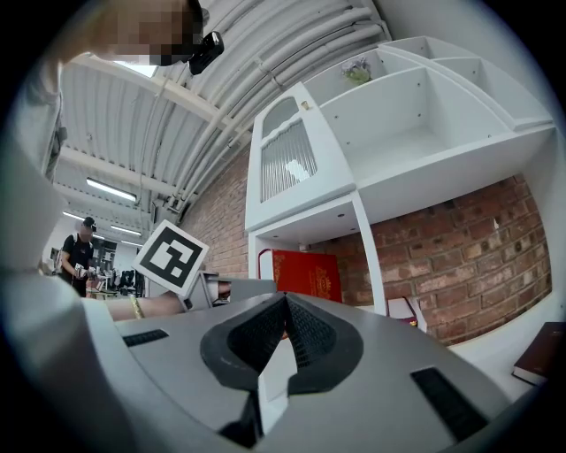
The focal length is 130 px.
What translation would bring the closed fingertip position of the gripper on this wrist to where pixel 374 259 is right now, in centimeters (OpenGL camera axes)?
(13.5, 0.6, -6.1)

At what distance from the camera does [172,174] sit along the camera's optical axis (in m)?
1.956

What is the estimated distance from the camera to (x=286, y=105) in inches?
17.41

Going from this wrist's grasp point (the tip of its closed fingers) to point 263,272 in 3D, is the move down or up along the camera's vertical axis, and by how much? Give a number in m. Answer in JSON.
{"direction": "down", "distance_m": 0.040}

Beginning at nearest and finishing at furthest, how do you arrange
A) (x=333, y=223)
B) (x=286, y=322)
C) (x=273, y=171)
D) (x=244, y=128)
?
(x=286, y=322) → (x=333, y=223) → (x=273, y=171) → (x=244, y=128)

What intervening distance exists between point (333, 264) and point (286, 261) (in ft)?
0.673

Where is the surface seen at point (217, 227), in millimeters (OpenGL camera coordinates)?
(-677, -10, -1265)

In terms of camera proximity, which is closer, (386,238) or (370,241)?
(370,241)

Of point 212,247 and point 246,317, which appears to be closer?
point 246,317

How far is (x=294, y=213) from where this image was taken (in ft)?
0.930

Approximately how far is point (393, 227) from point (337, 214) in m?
0.295

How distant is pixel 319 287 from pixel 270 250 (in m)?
0.170

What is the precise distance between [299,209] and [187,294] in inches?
9.18

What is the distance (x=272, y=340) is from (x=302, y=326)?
0.026 m

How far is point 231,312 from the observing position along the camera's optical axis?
69 mm

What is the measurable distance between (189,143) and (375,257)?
2369 millimetres

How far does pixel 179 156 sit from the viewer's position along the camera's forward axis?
1645 millimetres

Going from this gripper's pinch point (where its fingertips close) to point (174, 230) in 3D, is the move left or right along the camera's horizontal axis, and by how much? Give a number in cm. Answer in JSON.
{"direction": "left", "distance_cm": 11.9}

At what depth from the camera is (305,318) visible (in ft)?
0.257

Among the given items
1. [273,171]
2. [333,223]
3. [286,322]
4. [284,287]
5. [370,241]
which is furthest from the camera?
[273,171]

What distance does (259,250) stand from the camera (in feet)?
1.158

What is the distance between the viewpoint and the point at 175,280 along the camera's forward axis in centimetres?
10.6

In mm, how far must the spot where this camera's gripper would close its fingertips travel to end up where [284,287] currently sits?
149

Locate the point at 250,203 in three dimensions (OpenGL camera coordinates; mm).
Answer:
(-101, 70, -384)

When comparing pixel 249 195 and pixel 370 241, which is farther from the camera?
pixel 249 195

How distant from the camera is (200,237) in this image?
62.12 inches

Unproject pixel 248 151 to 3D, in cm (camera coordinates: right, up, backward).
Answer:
(-38.3, 79.8, -128.3)
